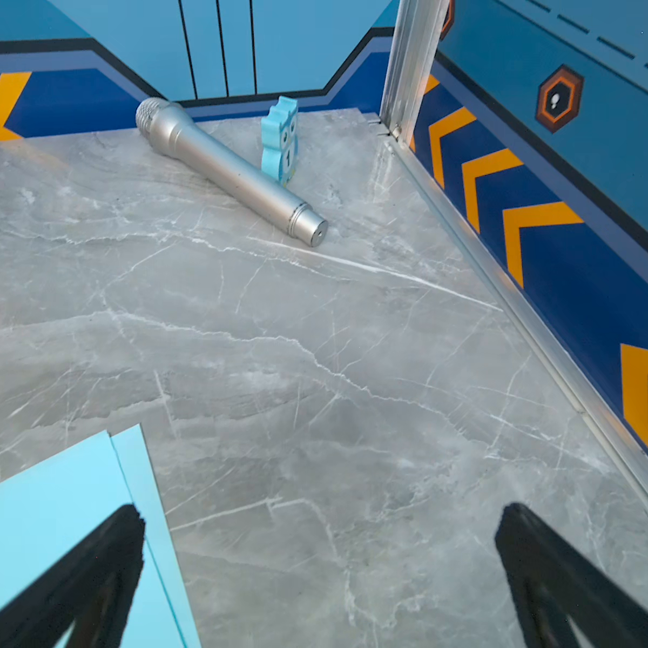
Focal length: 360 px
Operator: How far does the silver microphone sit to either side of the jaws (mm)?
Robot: 90 to the left
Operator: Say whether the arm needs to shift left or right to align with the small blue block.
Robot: left
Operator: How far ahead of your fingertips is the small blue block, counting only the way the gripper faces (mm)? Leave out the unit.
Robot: 313
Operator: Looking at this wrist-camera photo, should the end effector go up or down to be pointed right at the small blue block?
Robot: up
